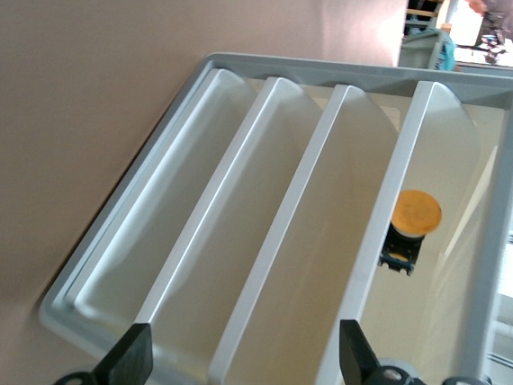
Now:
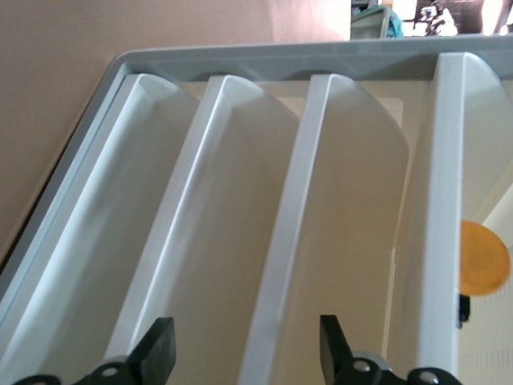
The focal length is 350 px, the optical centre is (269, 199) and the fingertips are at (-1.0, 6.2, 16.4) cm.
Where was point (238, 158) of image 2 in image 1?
[278, 137]
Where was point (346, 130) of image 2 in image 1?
[356, 128]
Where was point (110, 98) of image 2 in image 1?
[196, 86]
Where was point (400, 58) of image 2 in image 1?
[396, 80]
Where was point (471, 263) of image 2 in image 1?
[415, 214]
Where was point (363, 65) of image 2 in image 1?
[371, 82]
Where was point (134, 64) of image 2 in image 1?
[218, 62]
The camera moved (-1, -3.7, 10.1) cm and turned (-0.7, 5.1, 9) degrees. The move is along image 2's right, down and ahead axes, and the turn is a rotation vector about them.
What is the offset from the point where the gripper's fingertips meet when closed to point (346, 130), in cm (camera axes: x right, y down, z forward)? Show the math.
Same point in image 1: (356, 128)
Lens distortion: small
Without the rotation = (356, 128) rotated by (0.7, -5.1, -9) degrees = (312, 115)
Shift in x = 312 − 346 = -34 px
Pixels from centre = 312 − 269 = 43 px
Depth = (focal length × move right − pixels from centre × move ahead) ÷ shift = (350 × (-1) − 43 × 10.1) ÷ (-34) = (-350 − 434.3) ÷ (-34) = -784.3 ÷ (-34) = 23.1 cm
Right of the camera = (x − centre x) × depth ÷ focal length = (346 − 269) × 23.1 ÷ 350 = 5.1 cm
Down from the camera = (y − centre y) × depth ÷ focal length = (130 − 199) × 23.1 ÷ 350 = -4.6 cm
From the fingertips = (right, down, depth) − fingertips = (5.1, -4.6, 23.1) − (-1.0, 6.2, 16.4) = (6.1, -10.8, 6.7) cm
Would closing now pinch that exact spot? no
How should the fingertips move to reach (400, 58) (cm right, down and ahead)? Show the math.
Same point in image 1: (396, 80)
Lens distortion: small
Without the rotation = (396, 80) rotated by (0.7, -5.1, -9) degrees = (343, 63)
Shift in x = 343 − 400 = -57 px
Pixels from centre = 343 − 269 = 74 px
Depth = (focal length × move right − pixels from centre × move ahead) ÷ shift = (350 × (-1) − 74 × 10.1) ÷ (-57) = (-350 − 747.4) ÷ (-57) = -1097.4 ÷ (-57) = 19.3 cm
Right of the camera = (x − centre x) × depth ÷ focal length = (400 − 269) × 19.3 ÷ 350 = 7.2 cm
Down from the camera = (y − centre y) × depth ÷ focal length = (58 − 199) × 19.3 ÷ 350 = -7.8 cm
From the fingertips = (right, down, depth) − fingertips = (7.2, -7.8, 19.3) − (-1.0, 6.2, 16.4) = (8.2, -14.0, 2.9) cm
Would closing now pinch that exact spot? no
